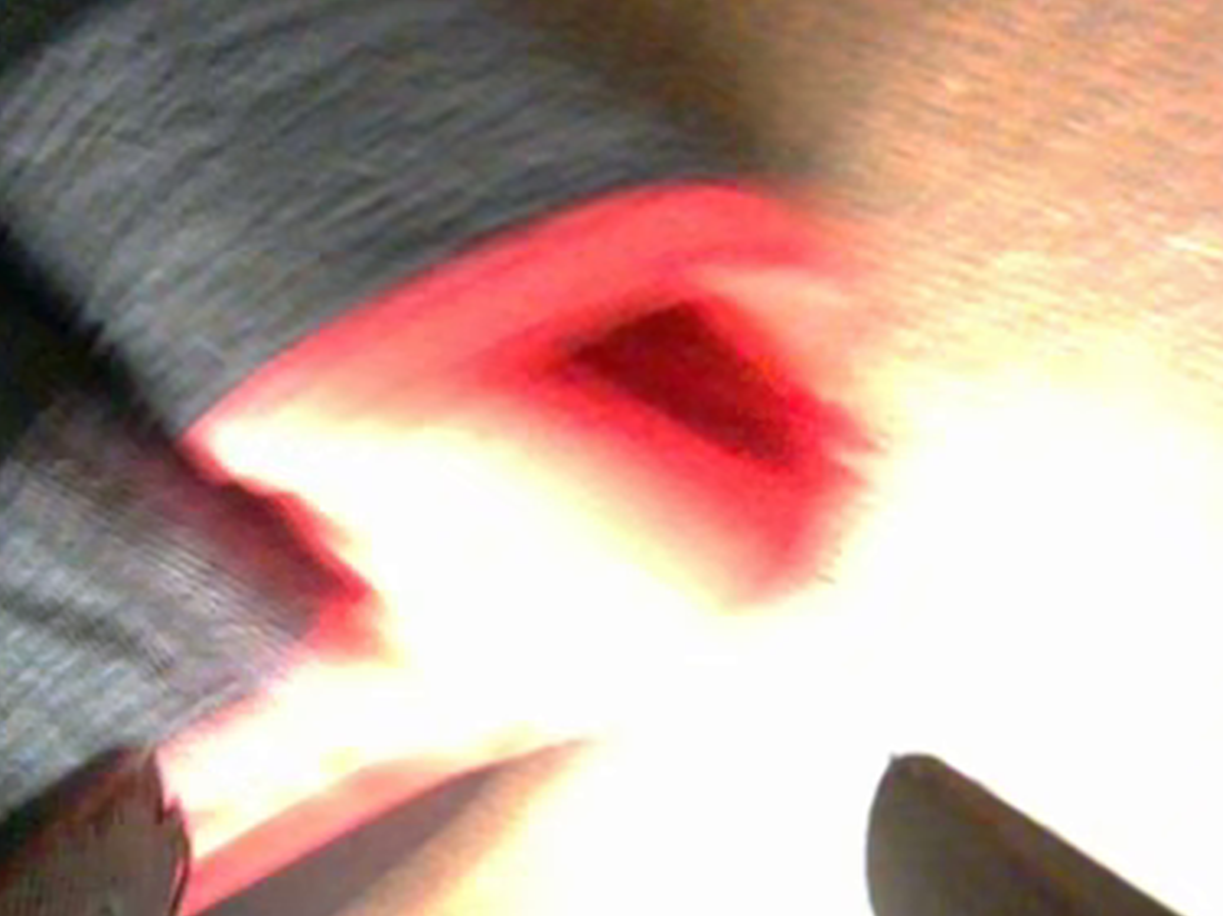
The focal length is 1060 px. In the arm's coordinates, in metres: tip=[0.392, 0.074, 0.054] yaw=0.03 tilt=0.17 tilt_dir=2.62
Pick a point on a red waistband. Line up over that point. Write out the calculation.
Red waistband: pixel (699, 399)
Going straight down, the gripper lands at: (561, 604)
Error right in the picture ≈ 0.015 m
Error up in the picture ≈ 0.025 m
Picture right, in the arm's axes = (cos(yaw), sin(yaw)) = (cos(0.03), sin(0.03)) = (1.000, 0.030)
Picture up, in the arm's axes = (-sin(yaw), cos(yaw)) = (-0.030, 1.000)
Move = error right × picture right + error up × picture up = 0.015 × (1.000, 0.030) + 0.025 × (-0.030, 1.000) = (0.014, 0.025) m
Goal = tip + move = (0.392, 0.074) + (0.014, 0.025) = (0.406, 0.099) m
Distance to move = √(0.014² + 0.025²) = 0.029 m
Lined up before the move (within 0.02 m)? 0.029 ≥ 0.02, so no
